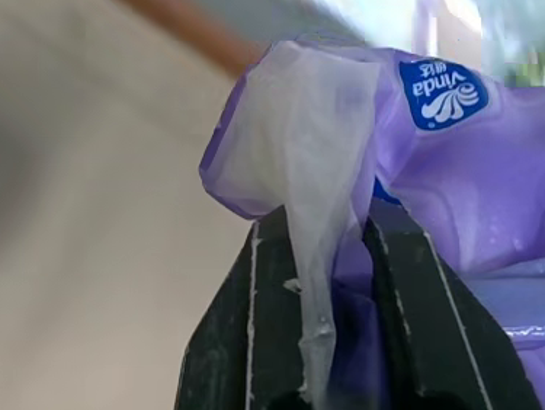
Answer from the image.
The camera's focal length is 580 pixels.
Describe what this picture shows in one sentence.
Two dark gripper fingers are holding the edge of a purple Vinda plastic packet above a blurry beige surface.
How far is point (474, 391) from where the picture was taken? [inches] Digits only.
2.5
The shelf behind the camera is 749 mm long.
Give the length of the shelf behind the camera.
749 mm
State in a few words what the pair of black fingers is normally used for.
Gripping and holding objects
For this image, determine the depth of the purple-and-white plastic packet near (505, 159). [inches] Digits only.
4.9
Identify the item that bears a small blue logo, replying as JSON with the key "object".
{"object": "plastic packet"}
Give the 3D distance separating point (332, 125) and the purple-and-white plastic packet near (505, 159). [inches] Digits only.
2.2
